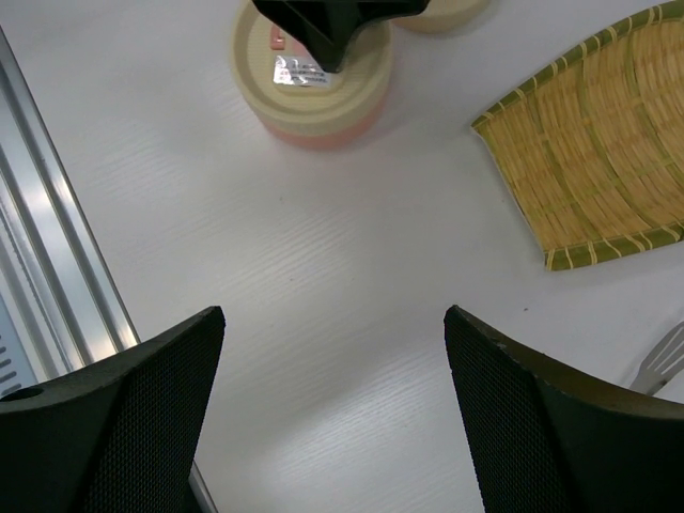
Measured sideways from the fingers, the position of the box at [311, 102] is 0.7 inches to the left.
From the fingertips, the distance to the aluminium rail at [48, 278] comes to 12.4 inches.
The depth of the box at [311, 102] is 11.4 inches.
